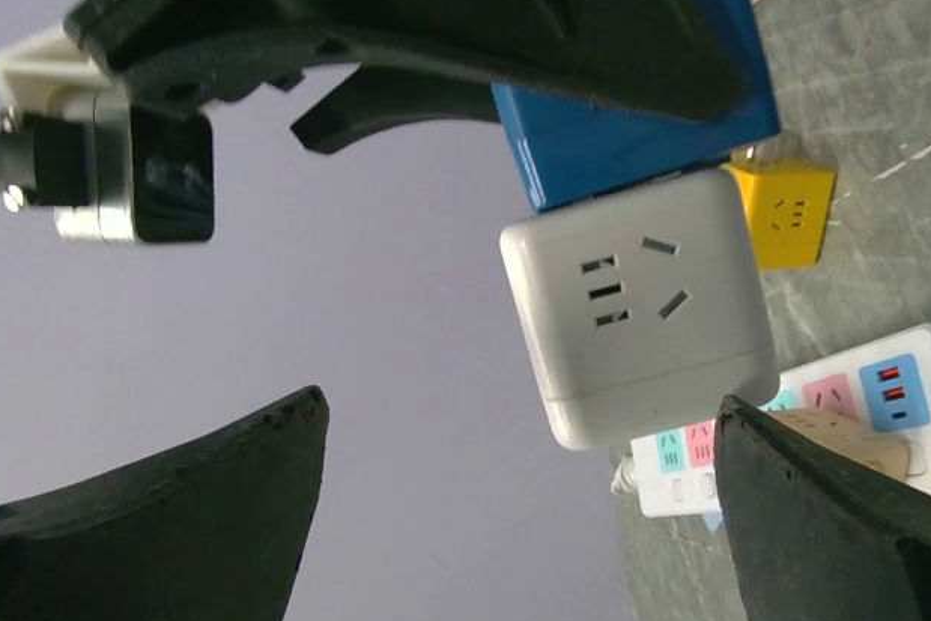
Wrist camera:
Gripper yanks the yellow cube @ x=785, y=187 sideways, camera view: which way does it go, left or right? Answer: left
With col = 1 - int(2 * x / width), which index would the yellow cube @ x=785, y=187 get, column 0 or column 1? Answer: column 0
Plotting raw top-origin pixel (x, y) centers on a standard y-up chart, which point sits nearer the chart's bottom, the yellow cube @ x=785, y=187 or the long white power strip? Answer: the yellow cube
Which sideways error, left or right from the camera's view, does the long white power strip have when the gripper is the reference? Answer: right
Pushed sideways the short way to the frame's border, which border does the long white power strip hit, left or right? Answer: right
If y increases upward from the bottom of the image, is the y of the yellow cube @ x=785, y=187 minus the y of the long white power strip negative or positive? Answer: positive
